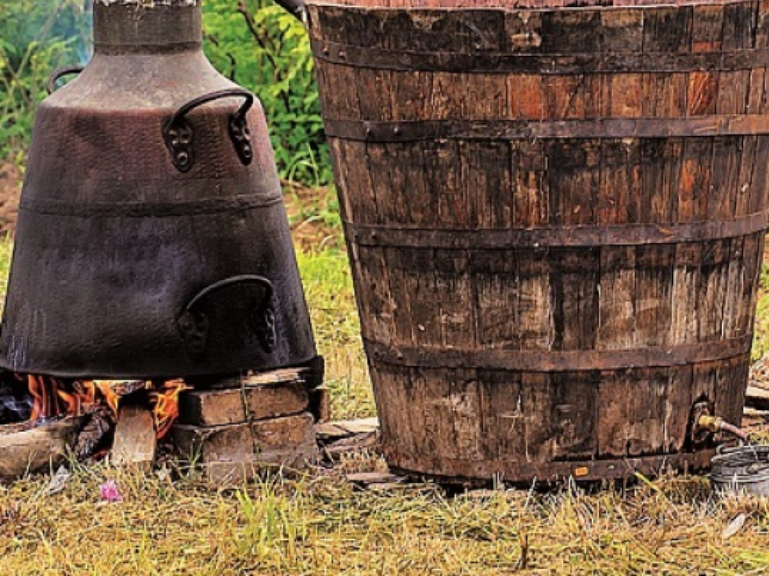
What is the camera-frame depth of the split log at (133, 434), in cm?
815.6
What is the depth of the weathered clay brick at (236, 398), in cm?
821.1
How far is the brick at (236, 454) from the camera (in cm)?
816.4
